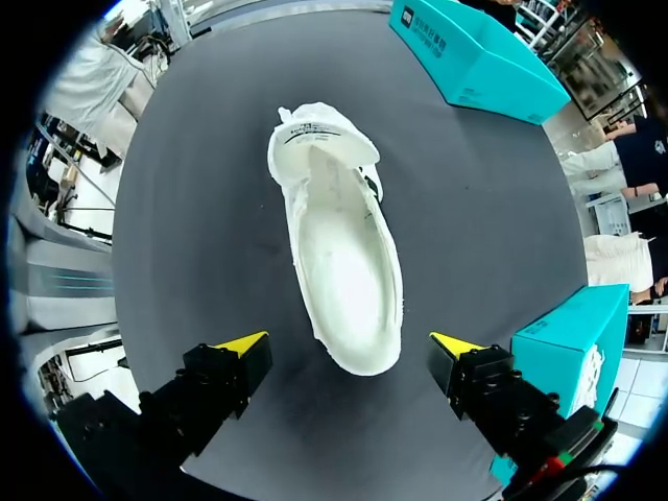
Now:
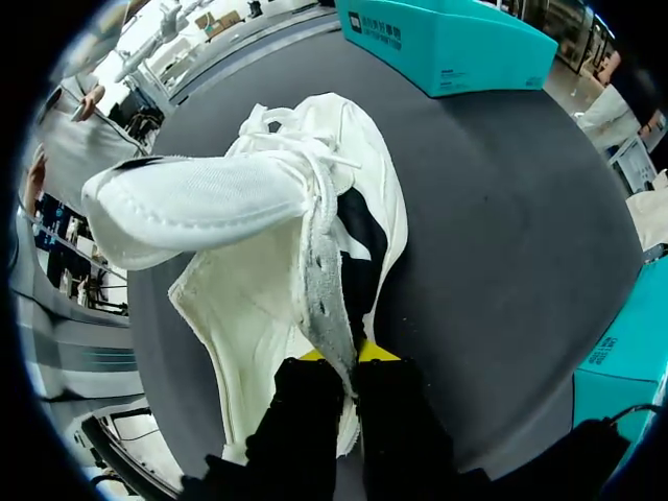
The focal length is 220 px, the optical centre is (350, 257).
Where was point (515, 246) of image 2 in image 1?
[482, 228]
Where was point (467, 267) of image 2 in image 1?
[446, 232]
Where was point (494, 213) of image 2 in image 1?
[472, 201]
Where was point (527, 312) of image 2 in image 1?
[484, 277]
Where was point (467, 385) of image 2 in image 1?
[435, 320]
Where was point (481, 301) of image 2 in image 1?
[452, 258]
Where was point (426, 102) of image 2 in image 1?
[442, 105]
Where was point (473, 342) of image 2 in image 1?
[443, 287]
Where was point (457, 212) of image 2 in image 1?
[446, 192]
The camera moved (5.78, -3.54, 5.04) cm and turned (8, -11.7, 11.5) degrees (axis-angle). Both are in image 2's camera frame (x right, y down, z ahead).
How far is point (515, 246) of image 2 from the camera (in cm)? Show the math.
Match in image 1: (482, 228)
Lens distortion: too large to triangulate
Estimated depth ~ 17.4 cm
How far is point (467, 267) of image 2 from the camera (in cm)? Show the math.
Match in image 1: (446, 232)
Lens distortion: too large to triangulate
Estimated depth ~ 18.0 cm
